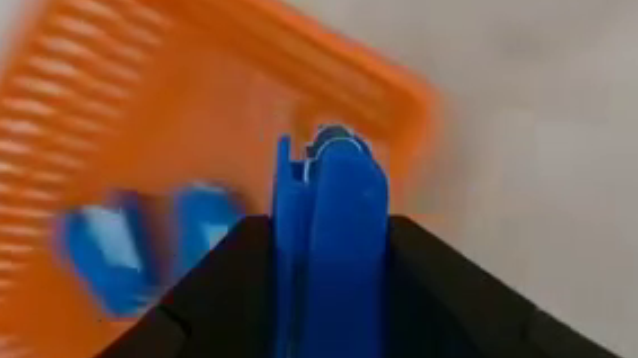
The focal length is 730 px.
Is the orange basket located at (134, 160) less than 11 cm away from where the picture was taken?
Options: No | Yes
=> No
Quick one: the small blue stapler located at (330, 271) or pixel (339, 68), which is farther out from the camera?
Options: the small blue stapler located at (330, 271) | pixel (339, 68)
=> pixel (339, 68)
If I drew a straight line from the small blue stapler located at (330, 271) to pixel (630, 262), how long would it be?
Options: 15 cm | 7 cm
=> 15 cm
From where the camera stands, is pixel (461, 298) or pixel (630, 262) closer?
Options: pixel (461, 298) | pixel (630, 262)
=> pixel (461, 298)
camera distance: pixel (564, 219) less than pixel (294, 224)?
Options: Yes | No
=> No
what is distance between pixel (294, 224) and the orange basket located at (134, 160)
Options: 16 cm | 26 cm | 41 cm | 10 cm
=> 16 cm
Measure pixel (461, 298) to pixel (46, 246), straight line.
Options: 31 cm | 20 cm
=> 20 cm
